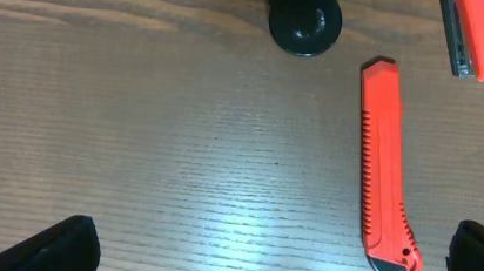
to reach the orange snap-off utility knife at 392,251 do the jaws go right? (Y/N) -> Y.
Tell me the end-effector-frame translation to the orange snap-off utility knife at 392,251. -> 8.1 centimetres to the right; 12.8 centimetres down; 11.3 centimetres forward.
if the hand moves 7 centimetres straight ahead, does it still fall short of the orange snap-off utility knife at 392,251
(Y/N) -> Y.
